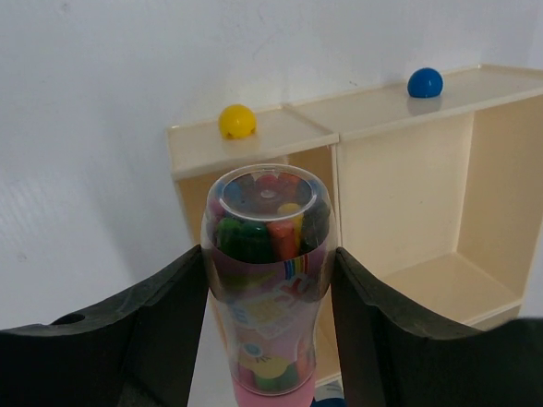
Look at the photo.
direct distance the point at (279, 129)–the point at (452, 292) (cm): 21
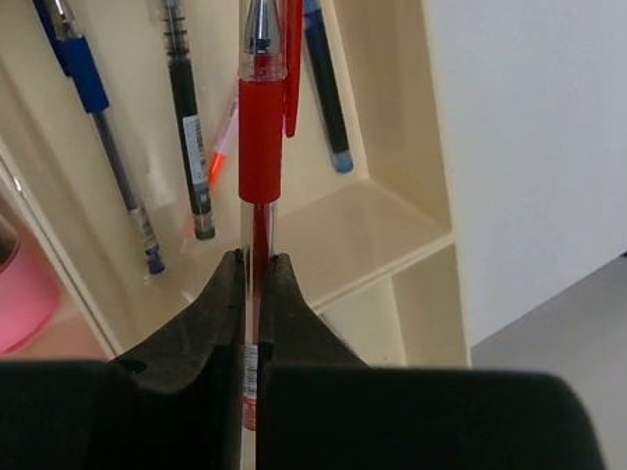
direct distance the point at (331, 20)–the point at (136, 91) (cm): 10
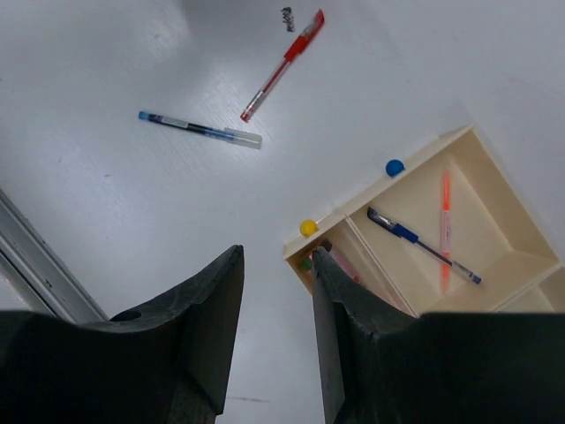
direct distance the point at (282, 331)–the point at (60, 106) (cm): 37
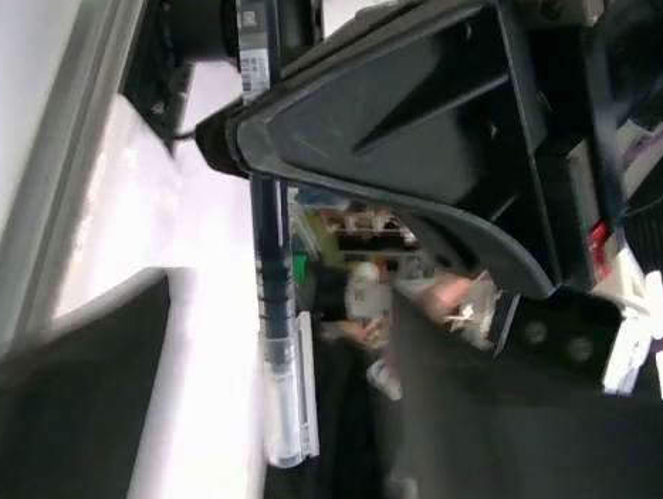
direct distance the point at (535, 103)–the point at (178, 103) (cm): 43
